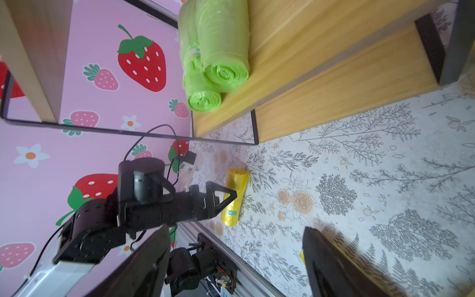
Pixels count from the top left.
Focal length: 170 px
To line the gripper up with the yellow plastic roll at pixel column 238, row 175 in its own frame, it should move 0.7 cm to the right and 15.2 cm down.
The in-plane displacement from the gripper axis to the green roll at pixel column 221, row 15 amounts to 1.5 cm to the left and 12.3 cm up.
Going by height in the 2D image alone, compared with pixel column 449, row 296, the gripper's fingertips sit higher.
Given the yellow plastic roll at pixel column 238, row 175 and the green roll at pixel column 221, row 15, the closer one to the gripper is the green roll.
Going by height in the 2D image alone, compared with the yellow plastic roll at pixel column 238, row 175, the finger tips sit lower.
